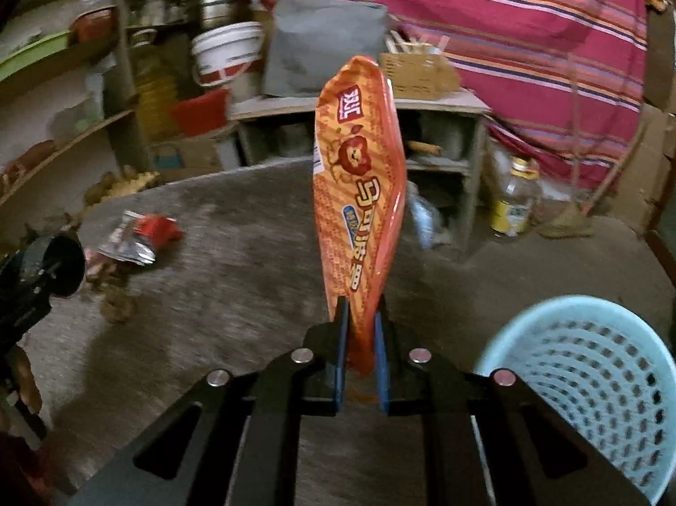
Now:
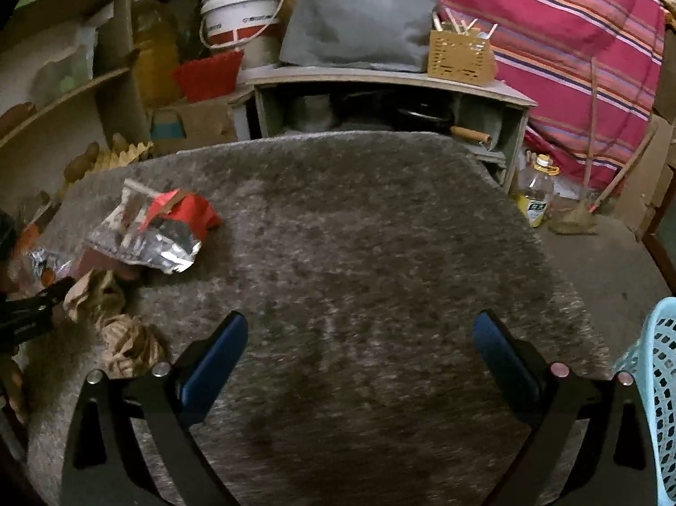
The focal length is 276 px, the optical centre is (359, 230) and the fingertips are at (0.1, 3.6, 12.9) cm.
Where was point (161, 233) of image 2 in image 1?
[139, 242]
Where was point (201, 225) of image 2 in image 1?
[163, 237]
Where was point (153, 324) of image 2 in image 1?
[132, 294]
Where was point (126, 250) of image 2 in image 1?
[119, 253]
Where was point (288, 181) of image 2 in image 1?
[231, 204]
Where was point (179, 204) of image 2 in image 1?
[147, 225]
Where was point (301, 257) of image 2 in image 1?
[216, 254]
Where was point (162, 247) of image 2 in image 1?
[139, 250]
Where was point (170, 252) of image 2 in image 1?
[143, 253]
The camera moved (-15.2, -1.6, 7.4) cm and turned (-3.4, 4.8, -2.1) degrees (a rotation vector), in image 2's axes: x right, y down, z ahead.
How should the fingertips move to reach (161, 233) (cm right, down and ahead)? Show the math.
Same point in image 1: (139, 242)
Lens distortion: too large to triangulate
Estimated depth ≈ 16.6 cm
Right of the camera ≈ -14.6 cm
Down from the camera ≈ 0.2 cm
From the fingertips = (right, down, depth) − fingertips = (-14.6, 0.2, 16.6) − (0.1, 3.6, 12.9) = (-14.7, -3.4, 3.7) cm
Between the fingers? no
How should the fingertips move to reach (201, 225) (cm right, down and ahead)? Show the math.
Same point in image 1: (163, 237)
Lens distortion: too large to triangulate
Estimated depth ≈ 20.2 cm
Right of the camera ≈ -13.1 cm
Down from the camera ≈ -0.5 cm
From the fingertips = (right, down, depth) − fingertips = (-13.1, -0.5, 20.2) − (0.1, 3.6, 12.9) = (-13.2, -4.1, 7.3) cm
Between the fingers? no
